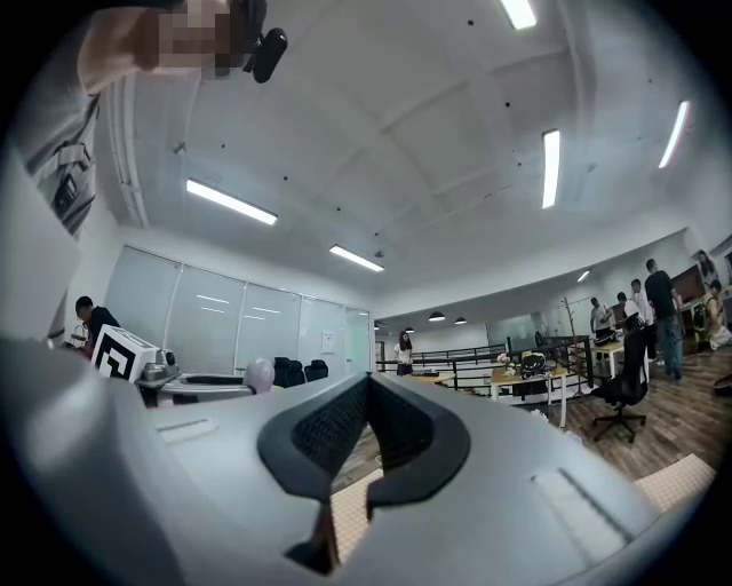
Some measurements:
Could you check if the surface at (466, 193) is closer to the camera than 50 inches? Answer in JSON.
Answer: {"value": false}
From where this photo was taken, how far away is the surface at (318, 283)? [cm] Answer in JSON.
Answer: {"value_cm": 382.5}
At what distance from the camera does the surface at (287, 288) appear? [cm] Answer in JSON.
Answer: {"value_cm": 323.5}
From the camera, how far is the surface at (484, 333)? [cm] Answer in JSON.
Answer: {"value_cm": 654.9}
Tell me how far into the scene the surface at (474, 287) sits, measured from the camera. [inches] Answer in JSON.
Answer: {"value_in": 127.2}
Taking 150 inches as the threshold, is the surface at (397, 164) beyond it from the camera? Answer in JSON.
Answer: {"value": false}
